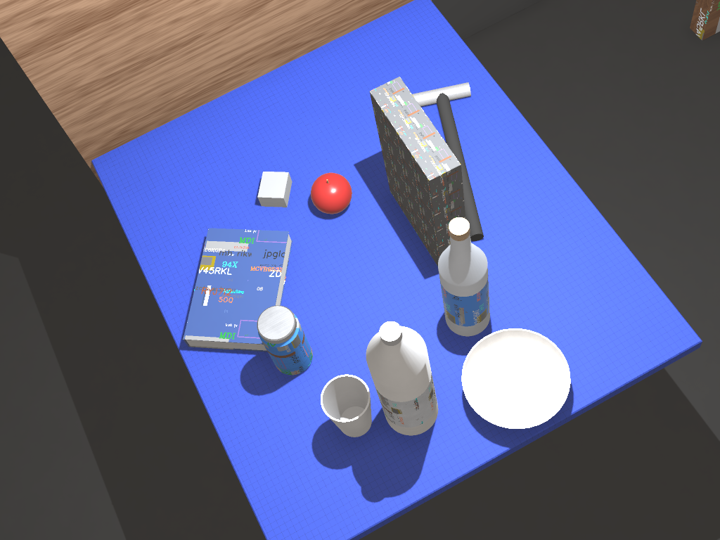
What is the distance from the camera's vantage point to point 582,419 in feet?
7.141

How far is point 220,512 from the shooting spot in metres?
2.192

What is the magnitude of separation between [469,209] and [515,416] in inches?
15.20

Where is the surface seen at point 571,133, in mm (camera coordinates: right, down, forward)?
(562, -362, 2545)

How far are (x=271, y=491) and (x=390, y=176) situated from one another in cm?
58.0

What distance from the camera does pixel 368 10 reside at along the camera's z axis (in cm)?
194.7

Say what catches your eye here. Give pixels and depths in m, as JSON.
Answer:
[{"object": "book", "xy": [237, 287], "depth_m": 1.683}, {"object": "hammer", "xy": [455, 144], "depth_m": 1.771}]

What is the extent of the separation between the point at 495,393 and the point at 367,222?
40.3 cm

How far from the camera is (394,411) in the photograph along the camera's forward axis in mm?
1457

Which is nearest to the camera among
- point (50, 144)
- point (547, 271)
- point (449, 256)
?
point (449, 256)

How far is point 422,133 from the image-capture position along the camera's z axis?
1462mm

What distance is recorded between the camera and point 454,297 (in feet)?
4.903

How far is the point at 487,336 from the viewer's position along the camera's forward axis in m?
1.558

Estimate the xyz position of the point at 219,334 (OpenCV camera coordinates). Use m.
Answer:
(-0.241, 0.111, 1.644)

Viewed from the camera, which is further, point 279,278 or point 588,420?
point 588,420

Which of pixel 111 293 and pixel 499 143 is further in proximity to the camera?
pixel 111 293

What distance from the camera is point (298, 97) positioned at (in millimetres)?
1908

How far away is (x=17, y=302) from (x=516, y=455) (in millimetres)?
1359
